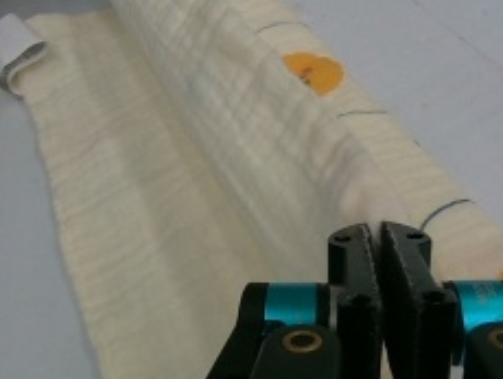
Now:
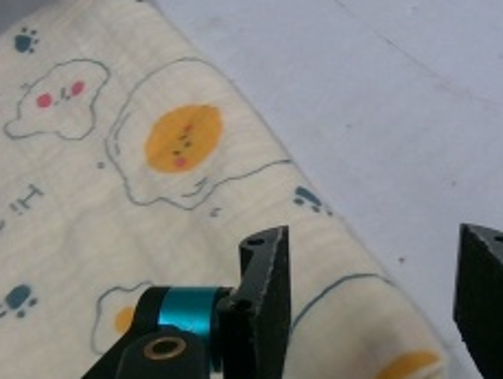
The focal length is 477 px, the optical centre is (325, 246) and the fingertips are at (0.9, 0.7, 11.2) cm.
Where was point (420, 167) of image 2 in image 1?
[490, 144]
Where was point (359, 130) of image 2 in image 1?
[434, 109]
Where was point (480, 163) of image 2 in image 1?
out of view
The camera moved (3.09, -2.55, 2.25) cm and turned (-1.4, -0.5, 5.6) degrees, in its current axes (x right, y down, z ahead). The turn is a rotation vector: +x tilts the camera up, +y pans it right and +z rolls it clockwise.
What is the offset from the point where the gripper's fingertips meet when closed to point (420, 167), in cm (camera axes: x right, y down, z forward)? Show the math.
Same point in image 1: (490, 144)
Lens distortion: small
With the camera's turn undone = (490, 144) rotated by (1.4, 0.5, -5.6) degrees = (484, 115)
Parallax in x = 484 − 420 = 64 px
Pixels from centre = 484 − 325 = 159 px
Depth = (focal length × move right − pixels from centre × move ahead) / parallax = (477 × 3.09 − 159 × 2.25) / 64 = (1473.93 − 357.75) / 64 = 1116.18 / 64 = 17.4 cm
Right of the camera = (x − centre x) × depth / focal length = (420 − 325) × 17.4 / 477 = 3.5 cm
Down from the camera = (y − centre y) × depth / focal length = (167 − 246) × 17.4 / 477 = -2.9 cm
From the fingertips = (right, down, depth) − fingertips = (3.5, -2.9, 17.4) − (0.9, 0.7, 11.2) = (2.6, -3.6, 6.2) cm
Between the fingers? no
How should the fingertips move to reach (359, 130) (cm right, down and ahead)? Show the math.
Same point in image 1: (434, 109)
Lens distortion: small
With the camera's turn undone = (434, 109) rotated by (1.4, 0.5, -5.6) degrees = (425, 86)
Parallax in x = 425 − 359 = 66 px
Pixels from centre = 425 − 325 = 100 px
Depth = (focal length × move right − pixels from centre × move ahead) / parallax = (477 × 3.09 − 100 × 2.25) / 66 = (1473.93 − 225) / 66 = 1248.93 / 66 = 18.9 cm
Right of the camera = (x − centre x) × depth / focal length = (359 − 325) × 18.9 / 477 = 1.3 cm
Down from the camera = (y − centre y) × depth / focal length = (130 − 246) × 18.9 / 477 = -4.6 cm
From the fingertips = (right, down, depth) − fingertips = (1.3, -4.6, 18.9) − (0.9, 0.7, 11.2) = (0.4, -5.3, 7.7) cm
Between the fingers? no
